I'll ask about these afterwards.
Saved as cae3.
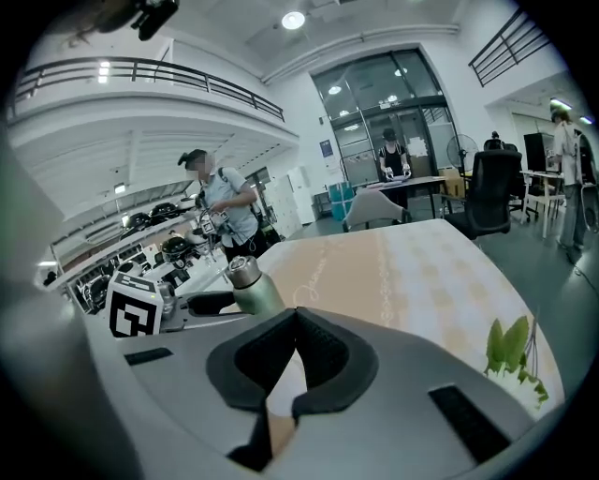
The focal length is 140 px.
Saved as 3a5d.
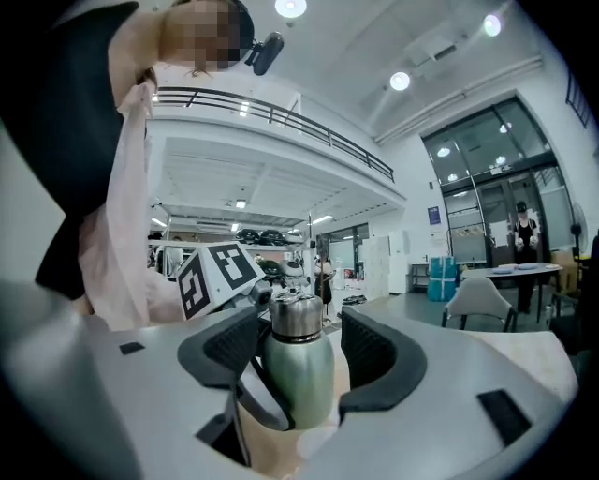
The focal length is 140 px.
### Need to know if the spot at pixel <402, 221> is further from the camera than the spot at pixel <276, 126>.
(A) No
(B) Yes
B

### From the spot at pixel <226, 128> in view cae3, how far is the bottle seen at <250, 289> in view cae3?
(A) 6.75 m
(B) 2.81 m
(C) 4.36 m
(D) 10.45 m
B

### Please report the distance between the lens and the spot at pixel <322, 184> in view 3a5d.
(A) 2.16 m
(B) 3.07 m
B

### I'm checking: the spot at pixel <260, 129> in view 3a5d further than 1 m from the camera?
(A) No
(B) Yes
B

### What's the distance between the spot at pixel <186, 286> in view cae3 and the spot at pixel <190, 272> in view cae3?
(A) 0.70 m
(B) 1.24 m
B

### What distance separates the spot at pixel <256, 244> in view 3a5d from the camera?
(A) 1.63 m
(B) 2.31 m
A

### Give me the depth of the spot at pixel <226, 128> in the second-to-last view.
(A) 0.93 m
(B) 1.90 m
B

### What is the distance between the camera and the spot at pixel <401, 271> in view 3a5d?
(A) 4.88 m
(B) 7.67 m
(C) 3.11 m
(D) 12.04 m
C

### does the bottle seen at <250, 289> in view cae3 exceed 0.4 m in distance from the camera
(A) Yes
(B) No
B

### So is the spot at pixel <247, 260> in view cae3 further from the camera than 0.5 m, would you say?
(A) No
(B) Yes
A

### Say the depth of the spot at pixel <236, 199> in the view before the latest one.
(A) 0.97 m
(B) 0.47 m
A

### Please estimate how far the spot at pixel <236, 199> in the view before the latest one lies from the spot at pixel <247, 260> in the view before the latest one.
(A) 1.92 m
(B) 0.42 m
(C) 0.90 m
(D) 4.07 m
C

